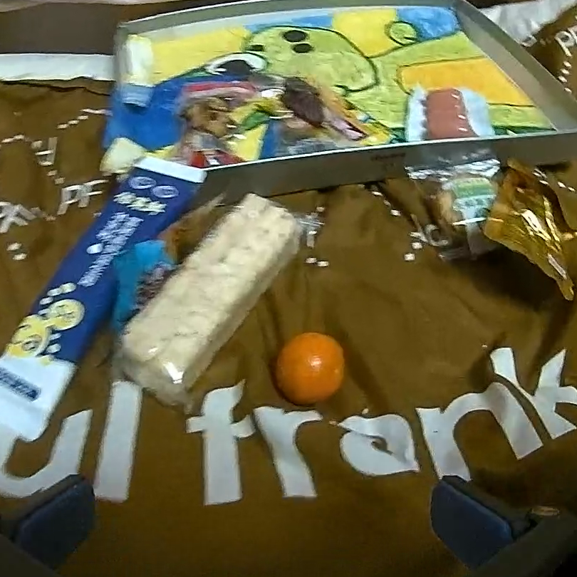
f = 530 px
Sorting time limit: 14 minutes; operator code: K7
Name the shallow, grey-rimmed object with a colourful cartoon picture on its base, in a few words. a tray
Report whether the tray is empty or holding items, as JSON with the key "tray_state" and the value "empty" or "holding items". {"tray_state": "holding items"}
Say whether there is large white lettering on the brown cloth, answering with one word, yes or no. Yes
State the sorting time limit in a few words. 14 minutes
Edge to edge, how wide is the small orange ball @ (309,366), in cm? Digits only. 3.3
